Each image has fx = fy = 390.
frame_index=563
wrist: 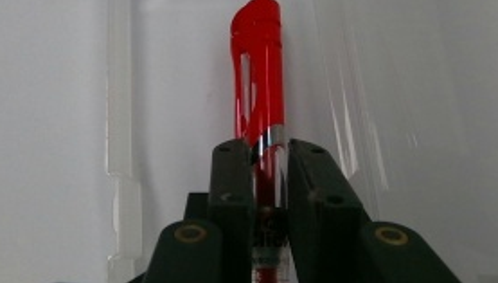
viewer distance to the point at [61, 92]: 129 mm.
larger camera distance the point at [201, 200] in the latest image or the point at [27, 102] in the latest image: The point at [27, 102] in the latest image.
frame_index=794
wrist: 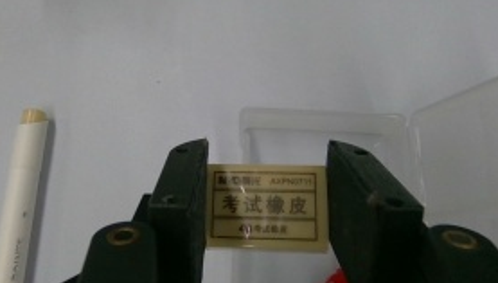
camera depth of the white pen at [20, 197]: 162 mm.
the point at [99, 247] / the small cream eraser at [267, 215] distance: 36 mm.
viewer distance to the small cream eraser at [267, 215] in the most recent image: 84 mm.
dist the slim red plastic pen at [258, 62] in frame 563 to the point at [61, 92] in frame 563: 73 mm.
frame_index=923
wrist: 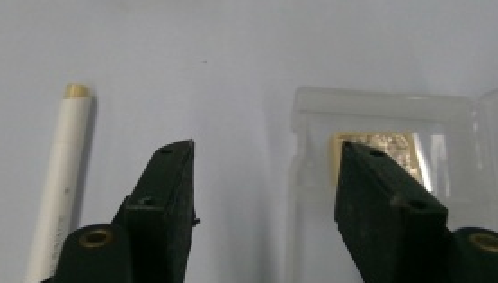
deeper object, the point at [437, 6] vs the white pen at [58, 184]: The point at [437, 6].
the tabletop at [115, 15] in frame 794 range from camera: 205 mm.
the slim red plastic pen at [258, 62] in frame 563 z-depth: 97 mm.
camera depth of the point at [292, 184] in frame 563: 87 mm.
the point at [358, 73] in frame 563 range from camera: 136 mm.
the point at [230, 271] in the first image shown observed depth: 72 mm.
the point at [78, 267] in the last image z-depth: 59 mm.
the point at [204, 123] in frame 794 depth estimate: 187 mm.
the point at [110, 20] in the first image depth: 136 mm.
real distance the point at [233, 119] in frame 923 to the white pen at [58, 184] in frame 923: 79 mm.
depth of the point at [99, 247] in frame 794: 62 mm.
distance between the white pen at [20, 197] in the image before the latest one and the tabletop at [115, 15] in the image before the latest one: 105 mm.
